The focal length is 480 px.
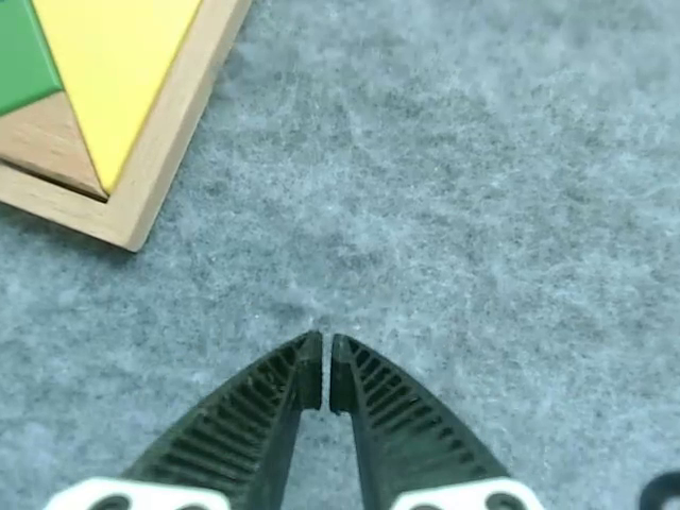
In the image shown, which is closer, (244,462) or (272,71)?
(244,462)

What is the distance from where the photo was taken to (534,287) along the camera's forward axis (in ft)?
0.443

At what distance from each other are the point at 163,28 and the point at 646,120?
0.144 meters

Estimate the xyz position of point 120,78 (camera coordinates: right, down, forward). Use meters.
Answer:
(-0.066, -0.051, 0.137)

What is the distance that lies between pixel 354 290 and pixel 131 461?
7.5cm

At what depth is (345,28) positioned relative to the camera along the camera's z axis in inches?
5.84

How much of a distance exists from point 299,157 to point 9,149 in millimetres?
80

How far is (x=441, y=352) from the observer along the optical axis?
133mm

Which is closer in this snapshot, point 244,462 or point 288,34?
point 244,462

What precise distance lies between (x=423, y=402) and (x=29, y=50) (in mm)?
145

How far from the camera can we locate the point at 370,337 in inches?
5.27

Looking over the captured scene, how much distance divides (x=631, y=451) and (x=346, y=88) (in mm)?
129

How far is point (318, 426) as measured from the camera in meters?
0.126

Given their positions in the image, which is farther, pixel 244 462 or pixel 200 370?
pixel 200 370

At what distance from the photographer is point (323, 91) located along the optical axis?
14.5 cm

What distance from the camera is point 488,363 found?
0.133 m

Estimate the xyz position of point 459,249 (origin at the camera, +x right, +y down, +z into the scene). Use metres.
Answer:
(0.031, -0.002, 0.138)

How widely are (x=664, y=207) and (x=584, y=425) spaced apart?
0.214 ft

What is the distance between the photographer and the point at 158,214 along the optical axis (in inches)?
5.52

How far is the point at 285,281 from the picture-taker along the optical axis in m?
0.137

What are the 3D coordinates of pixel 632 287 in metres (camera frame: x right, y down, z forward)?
(0.078, 0.009, 0.134)
